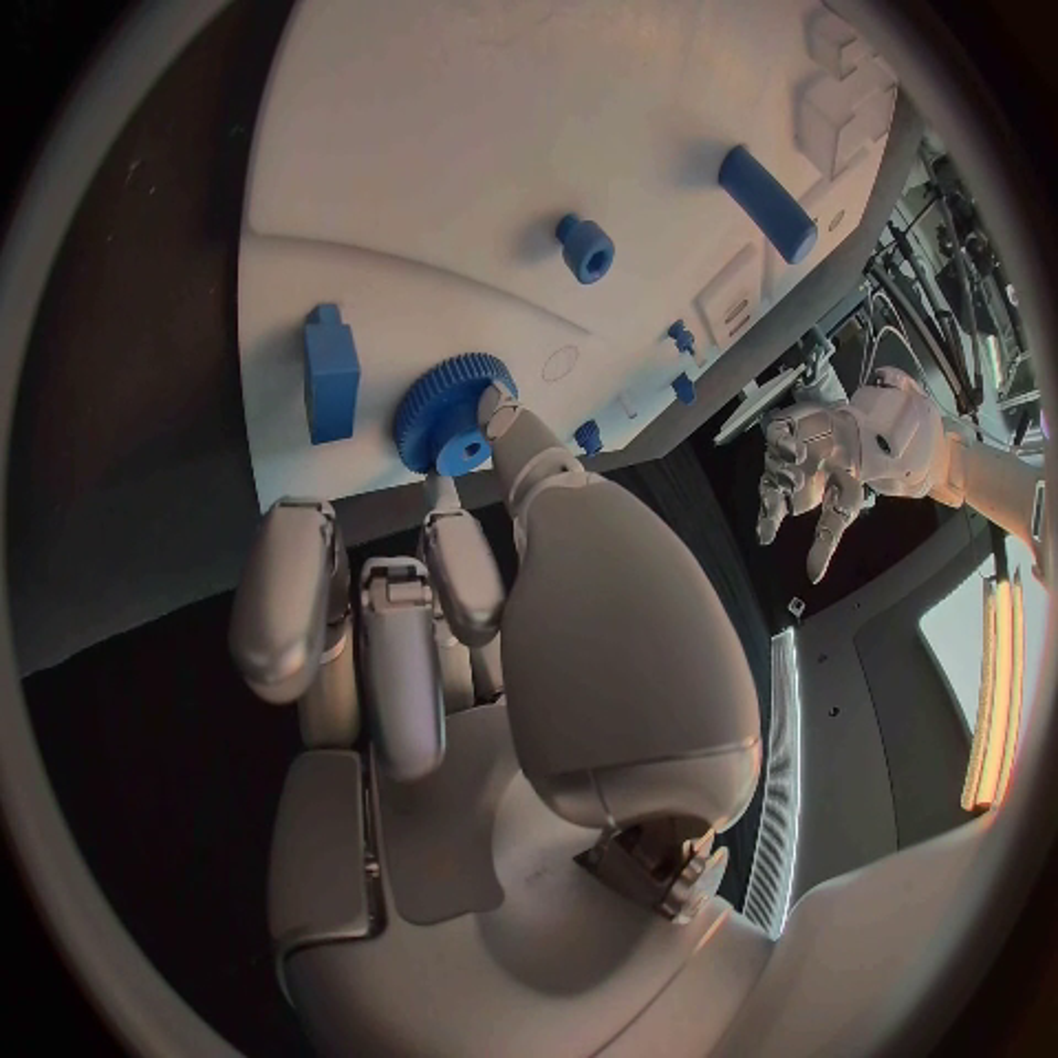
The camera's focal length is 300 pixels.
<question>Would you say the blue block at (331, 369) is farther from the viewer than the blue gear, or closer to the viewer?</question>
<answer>Closer.</answer>
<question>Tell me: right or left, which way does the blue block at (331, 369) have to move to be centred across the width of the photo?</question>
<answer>Right.</answer>
